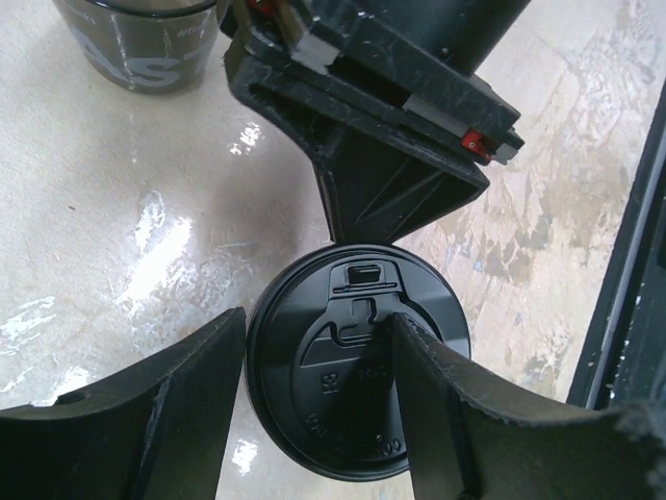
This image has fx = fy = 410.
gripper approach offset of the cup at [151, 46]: 9.5 centimetres.
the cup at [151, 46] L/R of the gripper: Left.
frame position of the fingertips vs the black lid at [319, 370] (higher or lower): Higher.
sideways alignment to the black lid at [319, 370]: 0.1 centimetres to the right.
